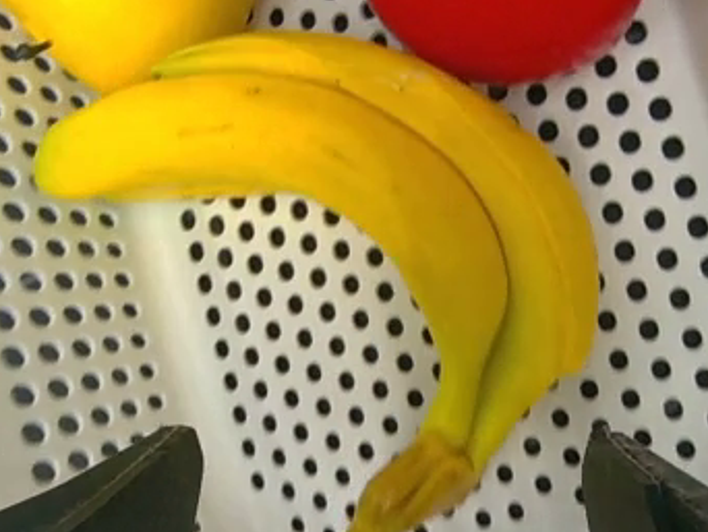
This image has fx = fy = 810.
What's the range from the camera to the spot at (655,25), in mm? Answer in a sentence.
In this image, the depth of the spot at (655,25) is roughly 231 mm.

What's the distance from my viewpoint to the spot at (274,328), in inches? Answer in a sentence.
From the lens, the spot at (274,328) is about 11.0 in away.

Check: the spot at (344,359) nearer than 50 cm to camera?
yes

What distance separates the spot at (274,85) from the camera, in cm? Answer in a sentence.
The spot at (274,85) is at a depth of 20.4 cm.

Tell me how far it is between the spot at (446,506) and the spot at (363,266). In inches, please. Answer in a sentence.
The spot at (446,506) and the spot at (363,266) sit about 3.5 in from each other.

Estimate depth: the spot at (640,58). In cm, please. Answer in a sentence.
Along the camera's viewing axis, the spot at (640,58) is 23.3 cm out.

